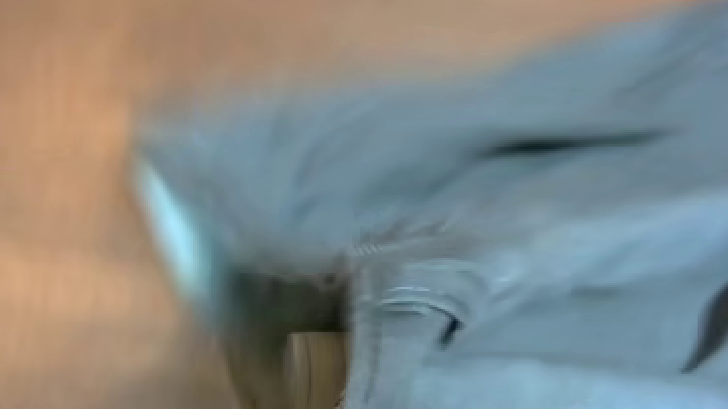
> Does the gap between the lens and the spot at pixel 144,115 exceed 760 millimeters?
no
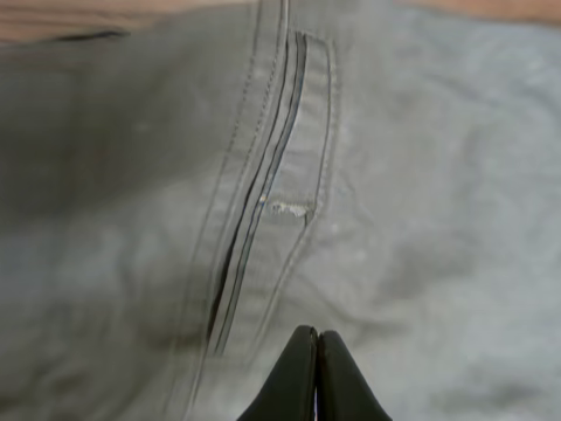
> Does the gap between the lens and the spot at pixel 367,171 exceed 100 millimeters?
yes
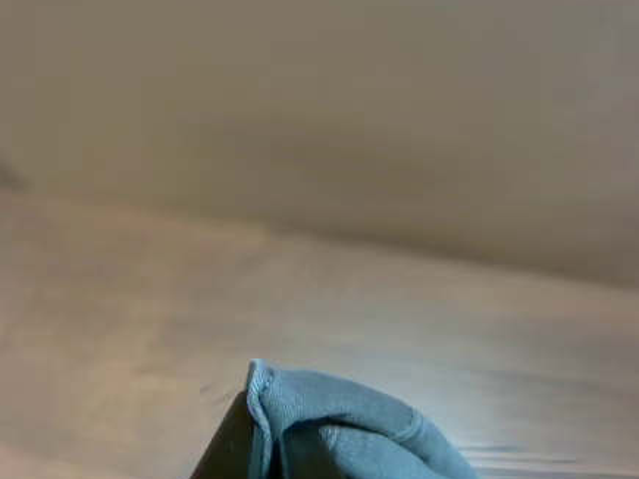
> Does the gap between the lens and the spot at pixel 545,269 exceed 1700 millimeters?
no
